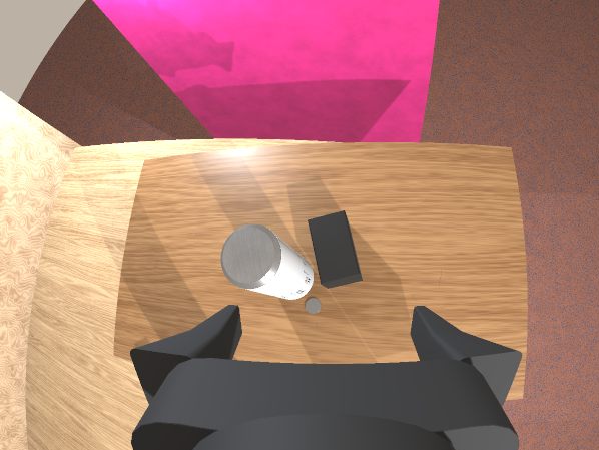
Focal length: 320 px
The sideways correction needed to align the end effector with the can is 2in to the left.
Checking the coin against the block, the one nearer my gripper is the block.
In the tool frame, the up-or-down offset from the tool line to the point at <105, 349> is 8in down.
The remaining forward travel before the fingers are even with the can is 4in.
To be in line with the point at <105, 349>, the fingertips should slide 13in to the left.
The photo places the point at <257, 319> at a depth of 15in.
